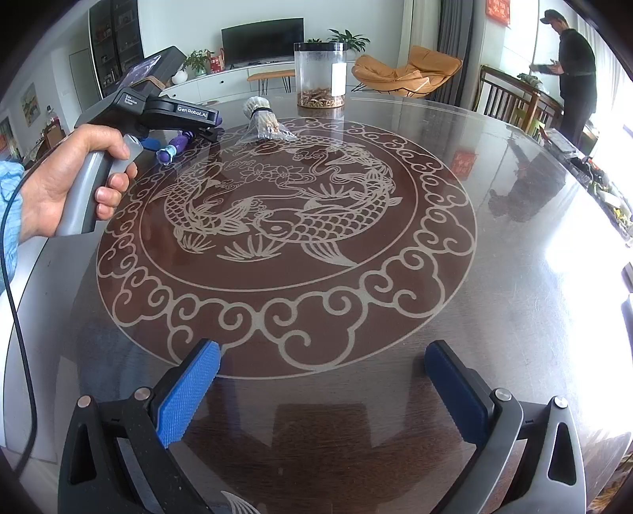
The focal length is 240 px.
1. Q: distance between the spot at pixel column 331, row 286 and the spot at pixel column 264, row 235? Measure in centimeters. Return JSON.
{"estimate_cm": 5.9}
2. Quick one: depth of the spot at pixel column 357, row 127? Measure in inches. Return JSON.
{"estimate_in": 10.8}
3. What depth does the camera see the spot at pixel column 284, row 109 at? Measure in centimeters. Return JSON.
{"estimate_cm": 32.9}
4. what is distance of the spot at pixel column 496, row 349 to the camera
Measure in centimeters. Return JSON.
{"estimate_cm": 10.8}
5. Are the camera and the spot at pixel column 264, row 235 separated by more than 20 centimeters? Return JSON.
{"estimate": false}
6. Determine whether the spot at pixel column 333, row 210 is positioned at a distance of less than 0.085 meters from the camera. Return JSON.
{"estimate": false}
